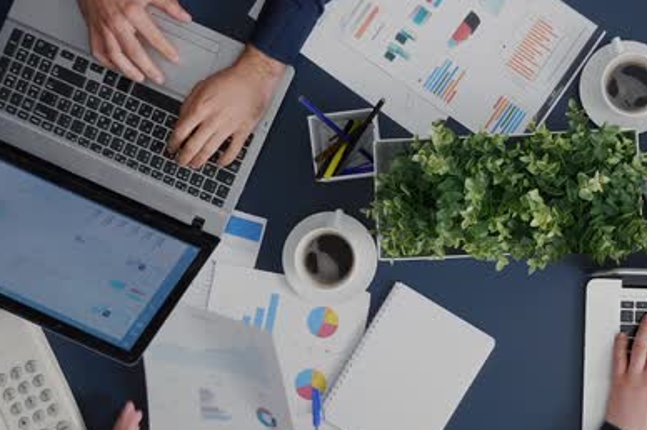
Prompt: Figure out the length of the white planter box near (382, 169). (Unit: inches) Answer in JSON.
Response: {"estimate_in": 13.4}

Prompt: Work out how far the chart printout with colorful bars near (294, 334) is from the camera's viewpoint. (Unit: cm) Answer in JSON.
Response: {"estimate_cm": 172.0}

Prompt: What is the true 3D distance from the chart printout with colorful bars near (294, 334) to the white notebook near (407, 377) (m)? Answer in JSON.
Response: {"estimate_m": 0.158}

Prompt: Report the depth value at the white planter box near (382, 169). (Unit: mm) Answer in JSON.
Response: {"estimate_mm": 1649}

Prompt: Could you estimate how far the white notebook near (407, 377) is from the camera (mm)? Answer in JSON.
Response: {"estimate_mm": 1722}

